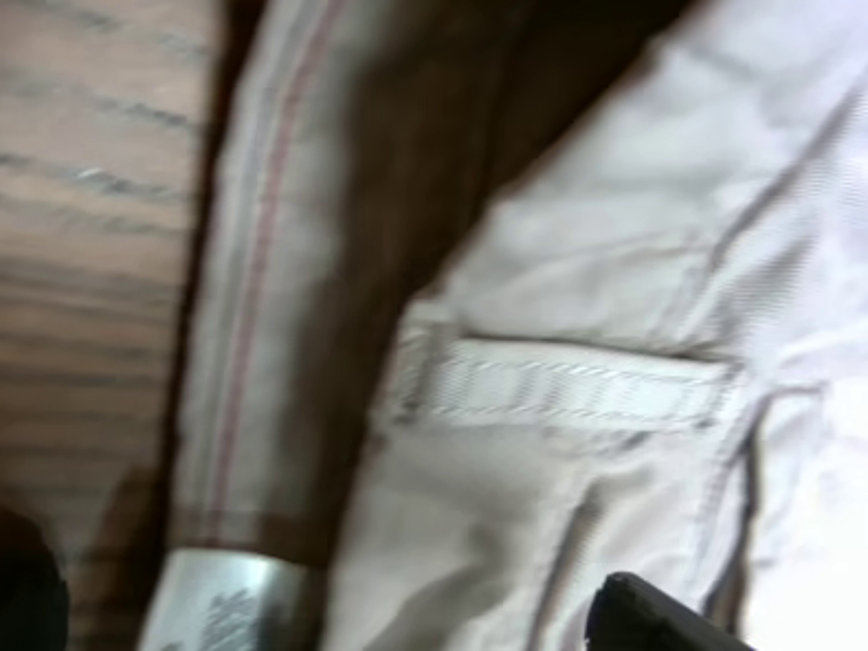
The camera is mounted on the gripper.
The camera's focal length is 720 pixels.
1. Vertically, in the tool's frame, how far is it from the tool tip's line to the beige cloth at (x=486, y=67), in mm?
Up: 63 mm
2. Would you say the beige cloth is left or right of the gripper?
Right
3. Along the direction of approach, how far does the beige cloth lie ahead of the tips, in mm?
~43 mm
